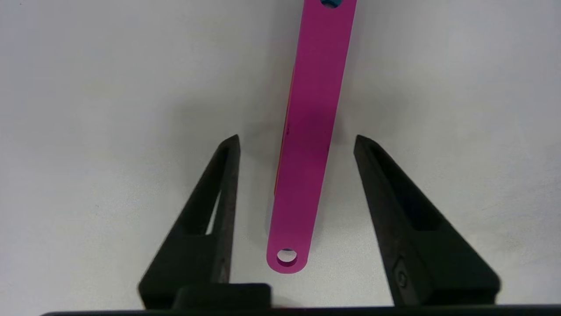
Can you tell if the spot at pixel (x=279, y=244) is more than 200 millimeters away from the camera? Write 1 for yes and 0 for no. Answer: 0
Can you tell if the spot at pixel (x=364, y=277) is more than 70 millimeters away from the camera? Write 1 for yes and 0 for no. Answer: 1
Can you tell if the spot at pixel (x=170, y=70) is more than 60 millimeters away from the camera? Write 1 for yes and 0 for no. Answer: 1
